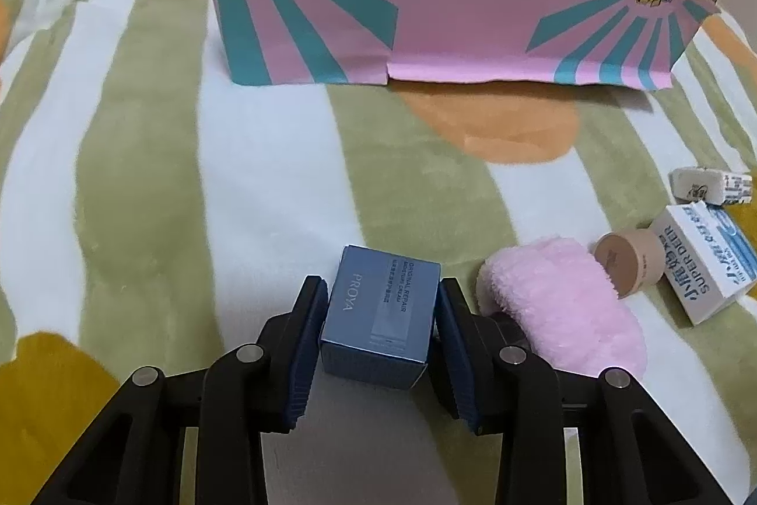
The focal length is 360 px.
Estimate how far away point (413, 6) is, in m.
0.146
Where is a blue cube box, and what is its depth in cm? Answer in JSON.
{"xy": [379, 317], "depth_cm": 9.8}
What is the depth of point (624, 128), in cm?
20.4
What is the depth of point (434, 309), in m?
0.103
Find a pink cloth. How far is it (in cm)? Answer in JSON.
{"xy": [551, 286], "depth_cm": 12.3}
